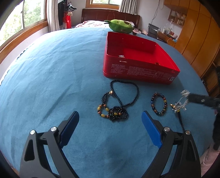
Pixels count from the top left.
> Say how far the point at <85, 140> is from the open red box near <137, 71>. Round it. Spell it out.
Twenty centimetres
> Which is closer to the camera if you compare the bedspread near <55, 75> and the green avocado plush near <119, 25>?
The bedspread
> What's the depth to the open red box near <137, 71>? Round it. Spell it out.
Twenty-one centimetres
